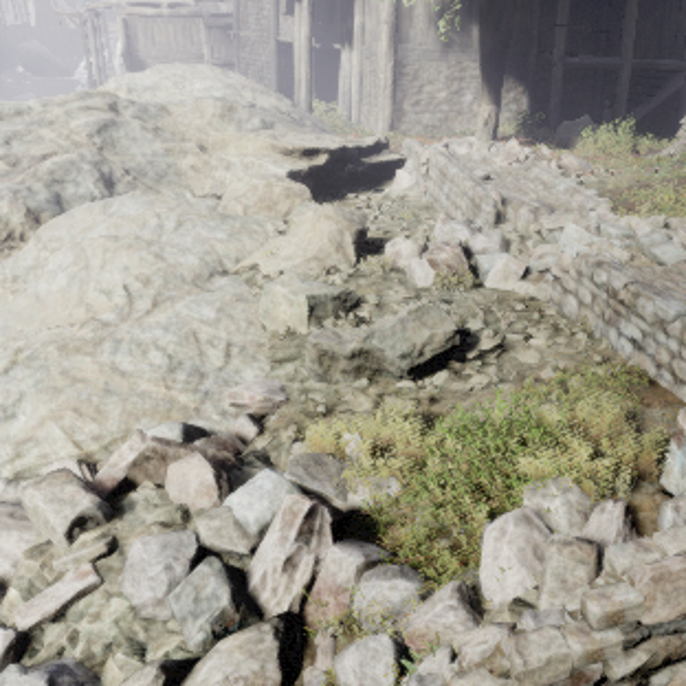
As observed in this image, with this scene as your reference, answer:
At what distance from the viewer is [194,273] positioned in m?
9.08

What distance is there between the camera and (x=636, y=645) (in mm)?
2423

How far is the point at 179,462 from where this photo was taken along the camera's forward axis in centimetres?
493

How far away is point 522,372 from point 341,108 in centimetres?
3059

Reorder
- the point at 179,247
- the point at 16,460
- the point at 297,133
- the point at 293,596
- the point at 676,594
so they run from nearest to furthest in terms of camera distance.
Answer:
the point at 676,594, the point at 293,596, the point at 16,460, the point at 179,247, the point at 297,133

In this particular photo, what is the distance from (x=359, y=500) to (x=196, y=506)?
1.06 metres

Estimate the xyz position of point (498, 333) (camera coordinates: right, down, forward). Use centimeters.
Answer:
(145, -7, 646)

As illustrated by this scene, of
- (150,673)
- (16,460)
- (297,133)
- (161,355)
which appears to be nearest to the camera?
(150,673)

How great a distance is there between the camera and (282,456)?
5473 millimetres

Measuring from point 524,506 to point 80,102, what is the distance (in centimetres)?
1445

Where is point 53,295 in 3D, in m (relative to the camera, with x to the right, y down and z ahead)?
(-3.30, -0.45, 9.20)

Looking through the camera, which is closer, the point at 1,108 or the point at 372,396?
the point at 372,396

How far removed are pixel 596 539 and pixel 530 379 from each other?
215cm

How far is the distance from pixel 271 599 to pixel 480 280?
5.14 m

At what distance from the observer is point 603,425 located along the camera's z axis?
4.46 m

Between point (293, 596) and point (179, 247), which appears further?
point (179, 247)

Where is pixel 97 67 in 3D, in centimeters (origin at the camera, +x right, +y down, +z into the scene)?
(-1650, -1866, 5736)

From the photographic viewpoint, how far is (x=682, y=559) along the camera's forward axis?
234cm

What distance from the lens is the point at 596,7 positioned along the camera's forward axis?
25050 mm

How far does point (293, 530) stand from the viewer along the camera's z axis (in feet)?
12.5

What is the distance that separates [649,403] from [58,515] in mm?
4058

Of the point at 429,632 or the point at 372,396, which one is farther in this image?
the point at 372,396

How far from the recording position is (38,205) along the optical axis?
12445mm
